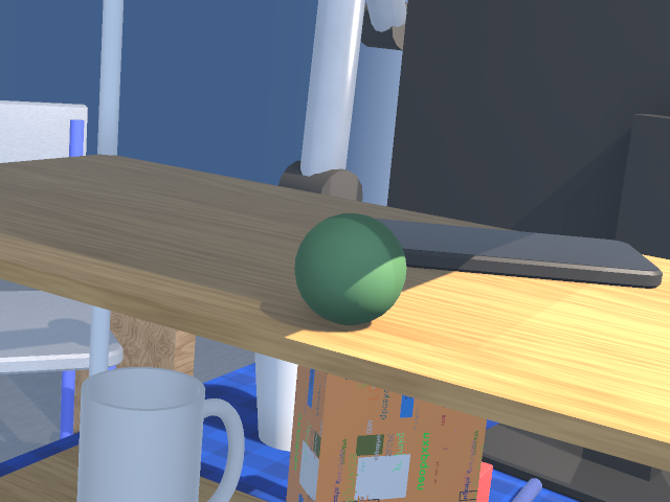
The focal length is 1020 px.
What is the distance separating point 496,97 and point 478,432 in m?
0.407

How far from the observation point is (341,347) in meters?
0.336

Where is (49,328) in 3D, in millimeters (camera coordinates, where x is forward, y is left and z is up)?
(1884, 527, -144)

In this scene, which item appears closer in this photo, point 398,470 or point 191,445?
point 398,470

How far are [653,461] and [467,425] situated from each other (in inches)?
8.50

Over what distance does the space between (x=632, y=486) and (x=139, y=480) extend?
0.396 meters

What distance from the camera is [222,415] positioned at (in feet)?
1.952

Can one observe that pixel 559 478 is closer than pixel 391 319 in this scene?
No

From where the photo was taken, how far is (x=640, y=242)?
751 millimetres

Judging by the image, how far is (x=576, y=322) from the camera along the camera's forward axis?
15.42 inches

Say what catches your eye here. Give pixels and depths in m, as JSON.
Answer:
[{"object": "phone", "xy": [523, 254], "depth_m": 0.466}, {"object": "ball", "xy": [350, 269], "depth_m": 0.340}]

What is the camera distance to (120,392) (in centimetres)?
58.7

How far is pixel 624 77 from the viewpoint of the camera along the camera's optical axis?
77.1 centimetres

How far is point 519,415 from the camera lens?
11.85 inches

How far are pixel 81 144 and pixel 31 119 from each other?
0.349ft

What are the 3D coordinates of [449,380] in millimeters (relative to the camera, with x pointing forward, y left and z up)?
(314, -35, -40)

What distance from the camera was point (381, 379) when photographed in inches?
12.74

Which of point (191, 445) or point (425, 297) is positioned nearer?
point (425, 297)
